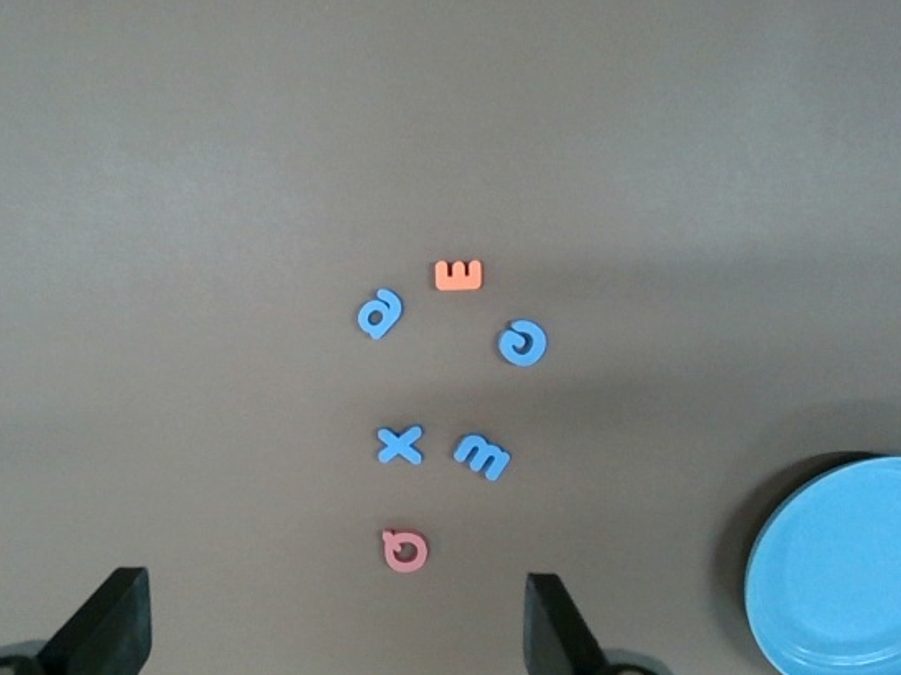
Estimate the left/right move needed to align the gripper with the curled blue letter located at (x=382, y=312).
1.3 centimetres to the right
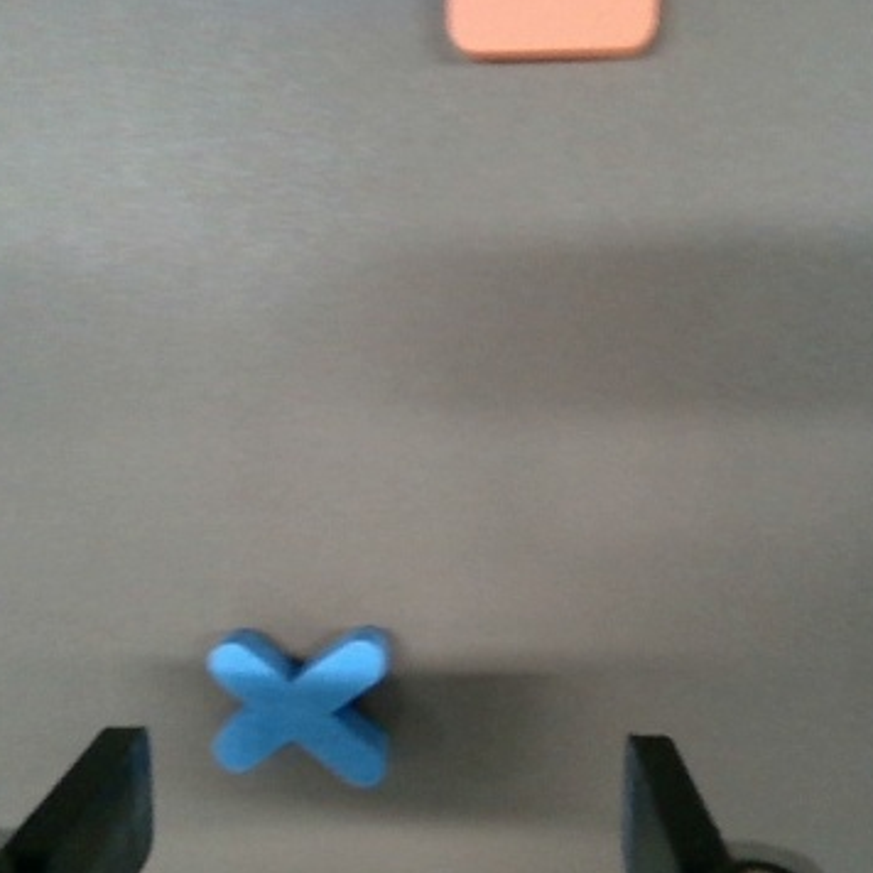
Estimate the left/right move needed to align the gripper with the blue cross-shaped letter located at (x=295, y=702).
1.7 centimetres to the left
